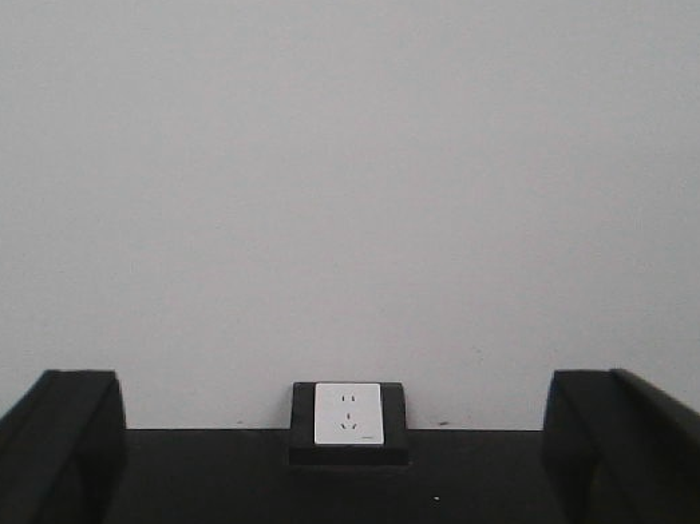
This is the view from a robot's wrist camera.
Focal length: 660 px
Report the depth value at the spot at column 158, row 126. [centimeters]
That's 79.6 cm.
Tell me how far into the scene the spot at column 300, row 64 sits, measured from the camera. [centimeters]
It's about 78.3 cm away.
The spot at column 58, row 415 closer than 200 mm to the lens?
yes
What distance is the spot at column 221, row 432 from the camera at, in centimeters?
I'd estimate 87.7 cm.
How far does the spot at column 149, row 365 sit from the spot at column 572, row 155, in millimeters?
They're about 605 mm apart.
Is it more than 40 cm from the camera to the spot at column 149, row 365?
yes
